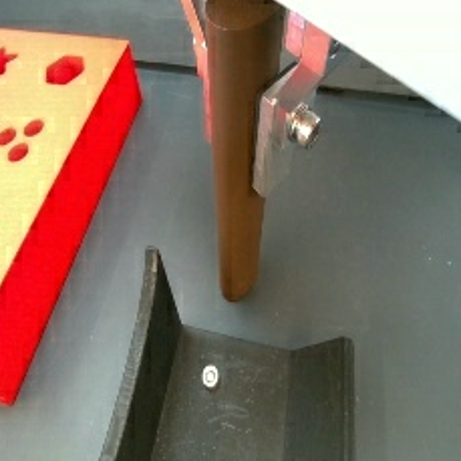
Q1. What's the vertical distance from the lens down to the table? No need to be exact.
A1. 201 millimeters

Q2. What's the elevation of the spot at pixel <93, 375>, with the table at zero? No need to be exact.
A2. 0 millimeters

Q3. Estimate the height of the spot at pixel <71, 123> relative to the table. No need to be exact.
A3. 50 millimeters

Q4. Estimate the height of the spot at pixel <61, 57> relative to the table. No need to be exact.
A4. 50 millimeters

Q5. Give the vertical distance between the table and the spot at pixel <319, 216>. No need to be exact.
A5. 0 millimeters

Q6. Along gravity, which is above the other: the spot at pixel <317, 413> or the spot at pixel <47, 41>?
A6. the spot at pixel <47, 41>

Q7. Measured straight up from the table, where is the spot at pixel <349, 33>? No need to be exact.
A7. 163 millimeters

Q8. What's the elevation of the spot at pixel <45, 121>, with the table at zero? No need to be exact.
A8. 50 millimeters

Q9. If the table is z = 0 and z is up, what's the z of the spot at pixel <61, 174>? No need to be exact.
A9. 47 millimeters

